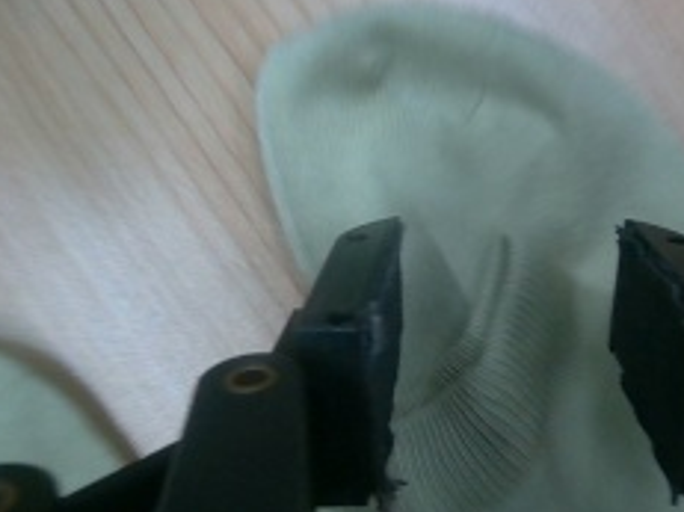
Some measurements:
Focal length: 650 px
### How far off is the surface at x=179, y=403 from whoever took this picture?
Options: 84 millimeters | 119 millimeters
119 millimeters

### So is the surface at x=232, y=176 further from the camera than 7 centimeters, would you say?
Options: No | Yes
Yes

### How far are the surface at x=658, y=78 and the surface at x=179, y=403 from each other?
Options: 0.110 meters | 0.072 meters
0.110 meters

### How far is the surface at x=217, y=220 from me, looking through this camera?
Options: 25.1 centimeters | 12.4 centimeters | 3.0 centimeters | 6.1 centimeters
12.4 centimeters

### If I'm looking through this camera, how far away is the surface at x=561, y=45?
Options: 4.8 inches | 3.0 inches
4.8 inches

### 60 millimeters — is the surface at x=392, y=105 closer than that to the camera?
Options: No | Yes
No

